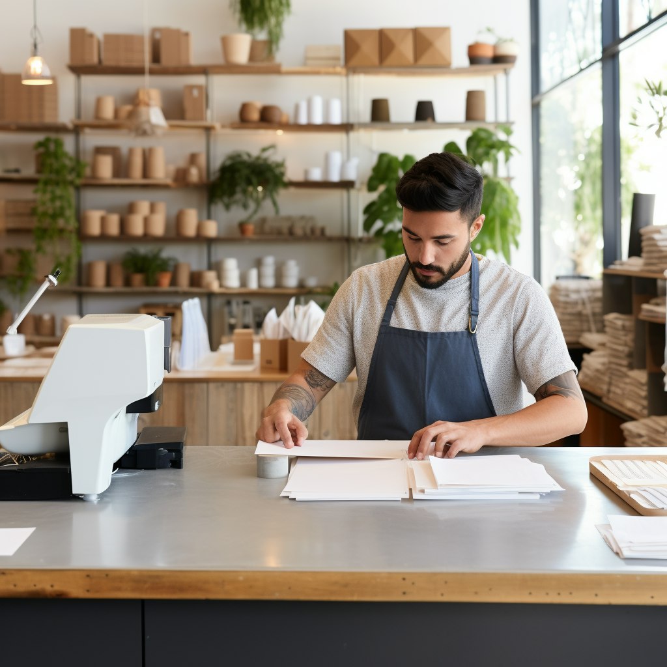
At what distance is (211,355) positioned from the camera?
4.77 metres

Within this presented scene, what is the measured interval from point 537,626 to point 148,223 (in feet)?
17.8

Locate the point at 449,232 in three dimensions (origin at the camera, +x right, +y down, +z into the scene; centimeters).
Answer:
(30, -26, 219)

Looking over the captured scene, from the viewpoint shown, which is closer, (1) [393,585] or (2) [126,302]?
(1) [393,585]

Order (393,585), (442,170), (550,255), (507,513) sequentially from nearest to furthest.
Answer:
(393,585)
(507,513)
(442,170)
(550,255)

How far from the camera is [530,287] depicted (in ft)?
7.50

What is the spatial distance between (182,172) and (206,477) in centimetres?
492

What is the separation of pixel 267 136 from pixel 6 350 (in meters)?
2.77

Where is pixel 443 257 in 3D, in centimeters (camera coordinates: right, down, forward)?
(29, -20, 223)

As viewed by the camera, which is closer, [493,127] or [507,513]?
[507,513]

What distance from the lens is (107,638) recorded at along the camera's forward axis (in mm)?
1387

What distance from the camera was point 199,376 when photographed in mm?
4055

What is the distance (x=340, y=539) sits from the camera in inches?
57.1

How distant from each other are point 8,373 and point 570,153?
3.72 metres

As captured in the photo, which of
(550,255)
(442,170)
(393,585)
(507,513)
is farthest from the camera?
(550,255)

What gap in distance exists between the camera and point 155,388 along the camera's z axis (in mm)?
1710

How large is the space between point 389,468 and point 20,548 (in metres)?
0.77

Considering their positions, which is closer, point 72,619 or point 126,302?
point 72,619

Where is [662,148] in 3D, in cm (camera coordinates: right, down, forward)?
(158, -89, 414)

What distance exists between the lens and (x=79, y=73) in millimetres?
6367

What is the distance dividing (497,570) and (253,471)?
0.74 metres

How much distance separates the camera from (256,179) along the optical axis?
626 cm

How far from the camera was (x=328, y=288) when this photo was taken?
21.2 feet
